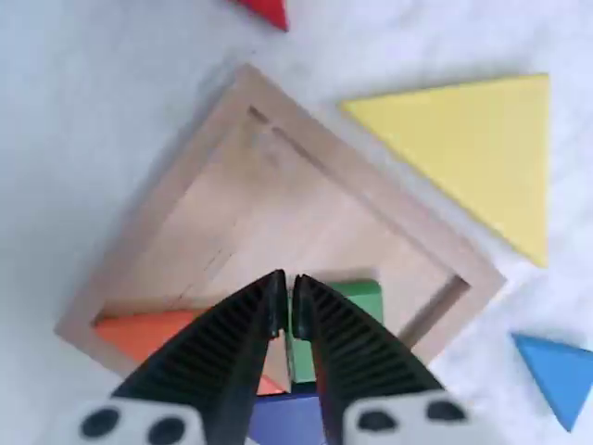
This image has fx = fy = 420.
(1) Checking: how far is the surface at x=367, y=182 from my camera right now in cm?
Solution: 14.2
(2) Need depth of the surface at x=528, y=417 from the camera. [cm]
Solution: 17.6
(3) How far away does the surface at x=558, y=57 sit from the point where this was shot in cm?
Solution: 14.0
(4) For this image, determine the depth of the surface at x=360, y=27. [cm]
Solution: 13.6
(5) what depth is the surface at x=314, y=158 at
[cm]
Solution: 14.4
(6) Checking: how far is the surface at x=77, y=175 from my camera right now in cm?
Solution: 14.7
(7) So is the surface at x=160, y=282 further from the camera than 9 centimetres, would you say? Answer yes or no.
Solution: yes
